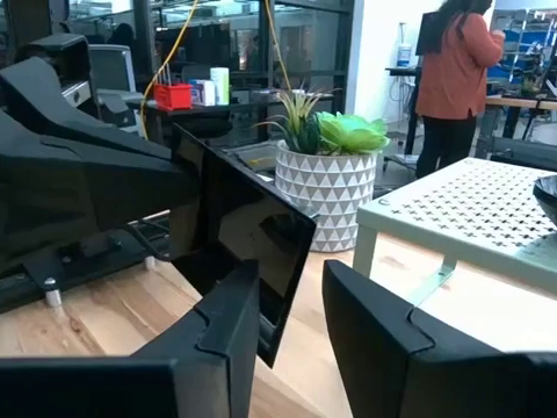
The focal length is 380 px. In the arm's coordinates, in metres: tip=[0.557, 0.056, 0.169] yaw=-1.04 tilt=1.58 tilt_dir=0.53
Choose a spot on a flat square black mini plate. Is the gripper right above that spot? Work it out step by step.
Flat square black mini plate: at (244, 237)
Where the gripper would land: (294, 272)
Error right in the image ≈ -0.015 m
Error up in the image ≈ 0.010 m
Image right, in the arm's axes = (cos(yaw), sin(yaw)) = (cos(-1.04), sin(-1.04)) = (0.506, -0.862)
Image up, in the arm's axes = (-sin(yaw), cos(yaw)) = (0.862, 0.506)
Move = error right × image right + error up × image up = -0.015 × (0.506, -0.862) + 0.010 × (0.862, 0.506) = (0.001, 0.018) m
New position = tip + move = (0.557, 0.056) + (0.001, 0.018) = (0.558, 0.074) m
Length of the move = √(0.001² + 0.018²) = 0.018 m
Lined up (within 0.02 m)? 0.018 < 0.02, so yes
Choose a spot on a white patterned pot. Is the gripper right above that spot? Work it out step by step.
White patterned pot: at (328, 174)
Where the gripper would land: (294, 272)
Error right in the image ≈ 0.070 m
Error up in the image ≈ 0.332 m
Image right, in the arm's axes = (cos(yaw), sin(yaw)) = (cos(-1.04), sin(-1.04)) = (0.506, -0.862)
Image up, in the arm's axes = (-sin(yaw), cos(yaw)) = (0.862, 0.506)
Move = error right × image right + error up × image up = 0.070 × (0.506, -0.862) + 0.332 × (0.862, 0.506) = (0.322, 0.108) m
New position = tip + move = (0.557, 0.056) + (0.322, 0.108) = (0.879, 0.164) m
Length of the move = √(0.322² + 0.108²) = 0.340 m
Lined up (within 0.02 m)? 0.340 ≥ 0.02, so no
